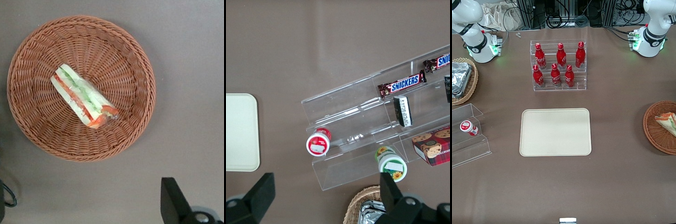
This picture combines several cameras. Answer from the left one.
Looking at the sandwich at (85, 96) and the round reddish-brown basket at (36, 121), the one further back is the round reddish-brown basket.
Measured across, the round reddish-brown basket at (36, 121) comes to 0.293 meters.
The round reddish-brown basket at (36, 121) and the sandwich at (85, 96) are 0.153 meters apart.
